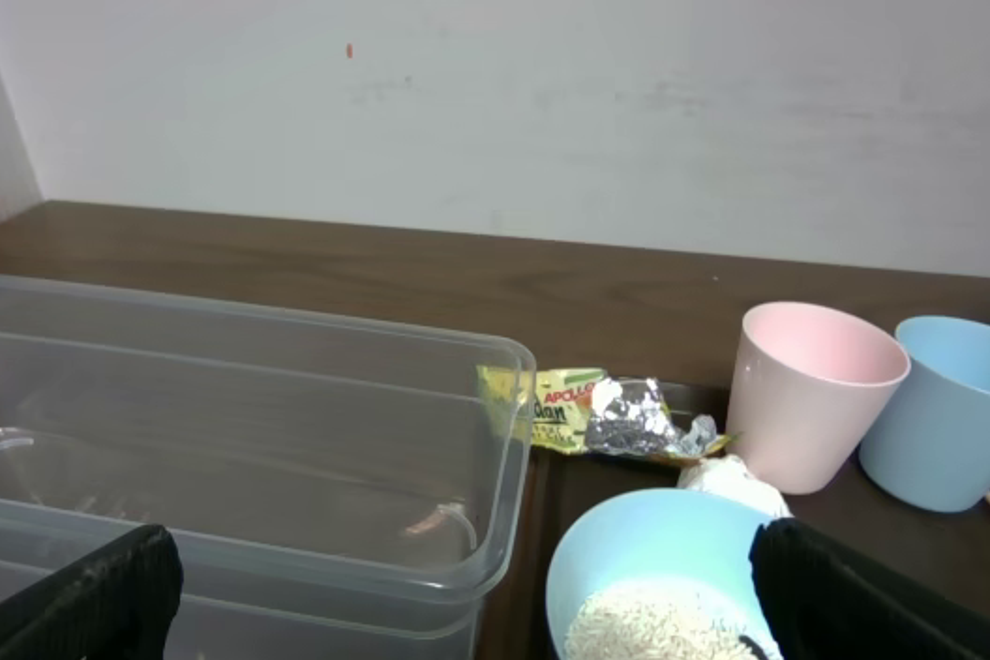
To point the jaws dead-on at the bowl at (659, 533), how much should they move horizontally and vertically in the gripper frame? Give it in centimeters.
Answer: Right 8 centimetres and down 12 centimetres
